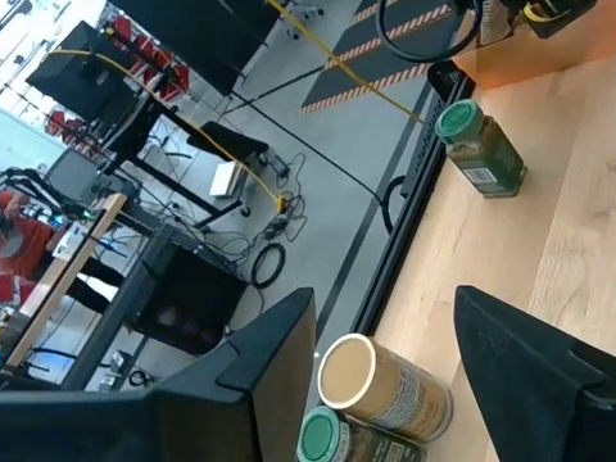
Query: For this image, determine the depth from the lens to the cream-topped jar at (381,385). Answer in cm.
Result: 29.5 centimeters
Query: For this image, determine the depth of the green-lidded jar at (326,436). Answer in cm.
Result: 29.8 centimeters
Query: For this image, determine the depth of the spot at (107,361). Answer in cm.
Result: 282.9 centimeters
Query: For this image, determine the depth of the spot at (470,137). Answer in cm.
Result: 37.6 centimeters
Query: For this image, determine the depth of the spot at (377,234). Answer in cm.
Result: 190.6 centimeters
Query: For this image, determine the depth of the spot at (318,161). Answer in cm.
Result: 274.7 centimeters
